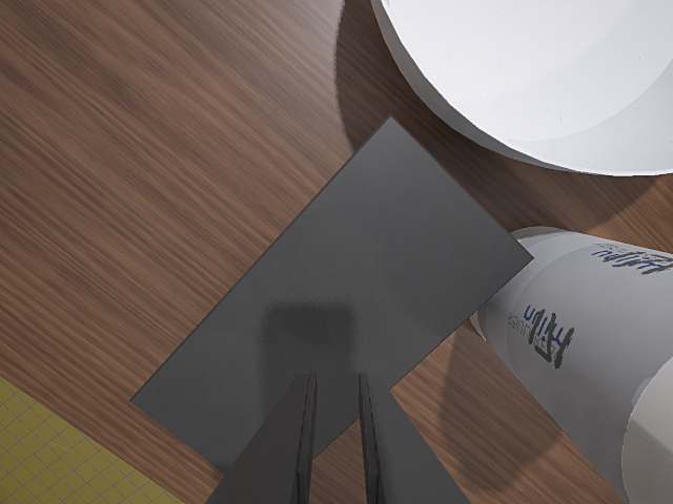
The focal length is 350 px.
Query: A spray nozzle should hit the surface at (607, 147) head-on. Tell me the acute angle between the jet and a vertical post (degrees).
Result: 72°
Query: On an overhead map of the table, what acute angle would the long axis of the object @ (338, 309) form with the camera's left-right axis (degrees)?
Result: 47°
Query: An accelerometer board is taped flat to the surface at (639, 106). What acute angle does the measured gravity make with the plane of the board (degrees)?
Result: 23°
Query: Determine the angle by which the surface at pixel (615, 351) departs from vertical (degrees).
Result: 0°
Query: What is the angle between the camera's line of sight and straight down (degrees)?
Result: 12°
